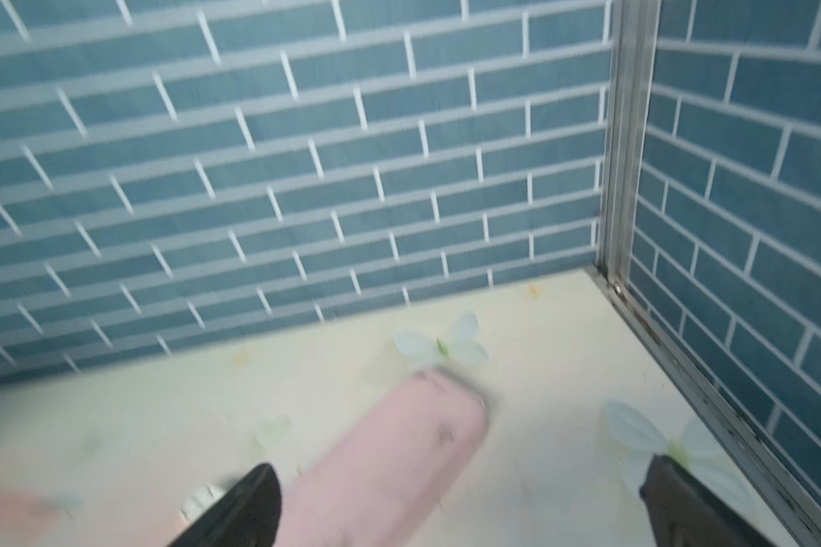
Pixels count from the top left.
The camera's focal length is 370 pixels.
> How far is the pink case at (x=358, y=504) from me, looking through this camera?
272 mm
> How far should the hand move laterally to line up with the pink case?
71 mm to the left
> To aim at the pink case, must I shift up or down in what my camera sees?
down
